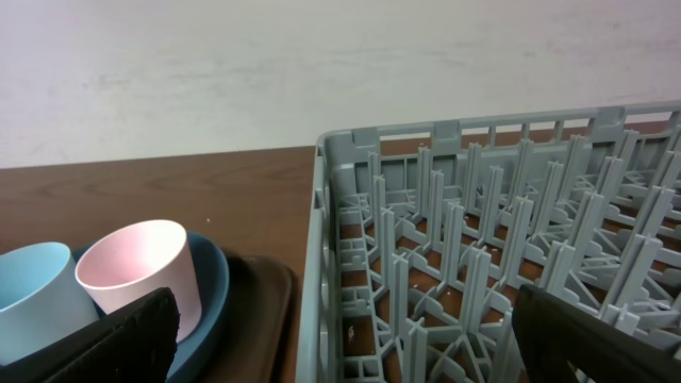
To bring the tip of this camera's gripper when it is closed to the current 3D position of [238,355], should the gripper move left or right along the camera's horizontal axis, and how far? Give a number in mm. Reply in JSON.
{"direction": "left", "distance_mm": 77}

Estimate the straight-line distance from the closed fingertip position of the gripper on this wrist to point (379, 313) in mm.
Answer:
203

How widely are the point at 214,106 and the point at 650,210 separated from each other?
1.902 feet

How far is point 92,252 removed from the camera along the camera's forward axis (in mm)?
256

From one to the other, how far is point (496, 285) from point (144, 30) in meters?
0.59

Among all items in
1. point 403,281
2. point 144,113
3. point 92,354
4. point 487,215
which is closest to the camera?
point 92,354

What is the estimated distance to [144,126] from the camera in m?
0.60

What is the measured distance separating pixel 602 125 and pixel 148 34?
636mm

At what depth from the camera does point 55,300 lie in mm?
235

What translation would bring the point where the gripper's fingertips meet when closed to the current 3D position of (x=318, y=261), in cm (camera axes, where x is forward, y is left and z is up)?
(11.6, 1.1, -0.9)

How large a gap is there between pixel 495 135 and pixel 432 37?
201mm

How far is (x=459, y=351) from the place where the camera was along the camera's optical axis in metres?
0.24

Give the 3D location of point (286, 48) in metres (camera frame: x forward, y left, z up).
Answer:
(0.537, 0.079, 0.221)

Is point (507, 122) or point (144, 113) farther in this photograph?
point (144, 113)

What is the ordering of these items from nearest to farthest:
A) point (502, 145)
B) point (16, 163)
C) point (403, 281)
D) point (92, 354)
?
point (92, 354)
point (403, 281)
point (502, 145)
point (16, 163)

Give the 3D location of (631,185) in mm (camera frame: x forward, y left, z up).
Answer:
(389, -334, 5)

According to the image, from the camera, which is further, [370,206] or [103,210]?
[103,210]

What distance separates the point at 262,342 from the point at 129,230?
141 millimetres

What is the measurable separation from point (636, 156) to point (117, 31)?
2.457ft

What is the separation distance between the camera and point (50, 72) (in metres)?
0.56

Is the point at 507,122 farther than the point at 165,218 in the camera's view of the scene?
No

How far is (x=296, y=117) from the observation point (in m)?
0.59

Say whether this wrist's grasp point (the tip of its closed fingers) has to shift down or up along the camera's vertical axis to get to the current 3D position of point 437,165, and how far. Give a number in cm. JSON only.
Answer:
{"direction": "up", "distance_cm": 6.4}

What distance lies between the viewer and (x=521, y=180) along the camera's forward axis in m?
0.39

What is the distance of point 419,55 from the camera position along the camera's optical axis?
0.54m

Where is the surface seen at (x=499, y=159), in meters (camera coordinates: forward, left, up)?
(0.399, -0.188, 0.036)

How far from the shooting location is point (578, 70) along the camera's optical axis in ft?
1.79
